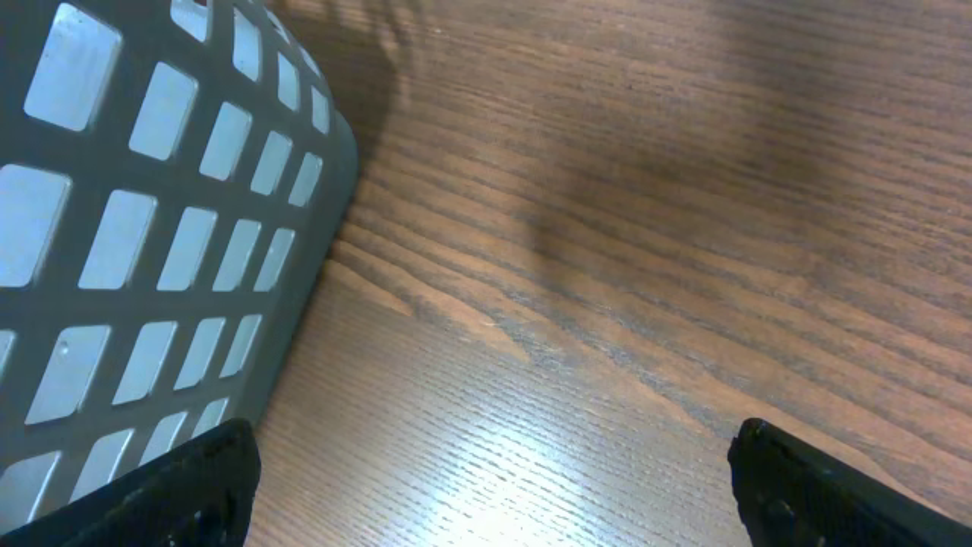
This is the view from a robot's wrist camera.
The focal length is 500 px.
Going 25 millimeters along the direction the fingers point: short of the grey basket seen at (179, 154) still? yes
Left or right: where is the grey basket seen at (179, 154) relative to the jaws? left
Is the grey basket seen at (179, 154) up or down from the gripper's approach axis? up
